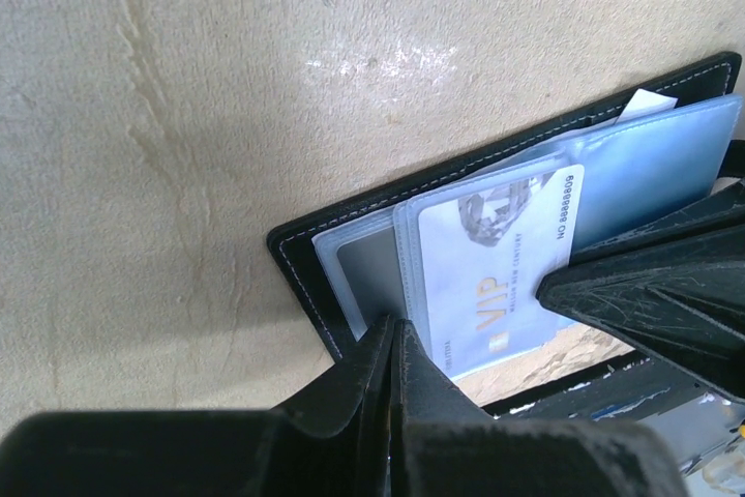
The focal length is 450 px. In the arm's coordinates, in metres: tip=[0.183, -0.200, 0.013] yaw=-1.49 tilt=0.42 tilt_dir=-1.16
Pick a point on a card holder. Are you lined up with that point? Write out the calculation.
Card holder: at (702, 82)
Going straight down, the gripper lands at: (383, 304)
Gap right in the picture ~ 0.110 m
Gap up in the picture ~ 0.065 m
Picture right, in the arm's axes = (cos(yaw), sin(yaw)) = (cos(-1.49), sin(-1.49)) = (0.081, -0.997)
Picture up, in the arm's axes = (-sin(yaw), cos(yaw)) = (0.997, 0.081)
Move = gap right * picture right + gap up * picture up = 0.110 * (0.081, -0.997) + 0.065 * (0.997, 0.081) = (0.074, -0.104) m
Target = tip + move = (0.183, -0.200) + (0.074, -0.104) = (0.257, -0.304) m
Distance to move = sqrt(0.074**2 + (-0.104)**2) = 0.128 m
Lined up (within 0.02 m)? 0.128 >= 0.02, so no
